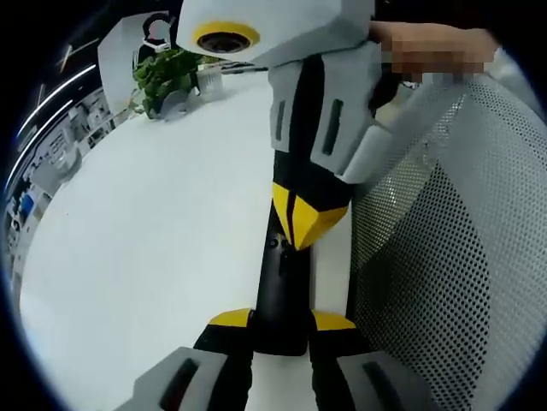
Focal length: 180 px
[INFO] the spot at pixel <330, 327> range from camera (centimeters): 8.4
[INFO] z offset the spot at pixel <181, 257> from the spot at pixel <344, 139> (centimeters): 8.4
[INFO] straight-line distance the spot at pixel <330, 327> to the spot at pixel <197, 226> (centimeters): 15.3
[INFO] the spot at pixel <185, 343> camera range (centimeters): 10.3
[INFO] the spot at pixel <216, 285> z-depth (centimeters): 13.6
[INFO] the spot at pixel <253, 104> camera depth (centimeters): 41.4
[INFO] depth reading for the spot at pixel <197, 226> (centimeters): 17.2
